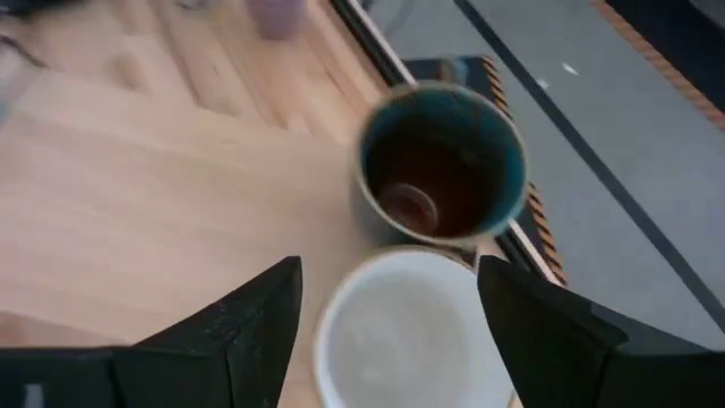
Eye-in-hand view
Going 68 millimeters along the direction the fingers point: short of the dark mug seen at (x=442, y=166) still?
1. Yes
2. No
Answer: 1.
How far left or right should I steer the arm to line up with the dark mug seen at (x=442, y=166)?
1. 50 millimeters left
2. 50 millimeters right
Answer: 2.
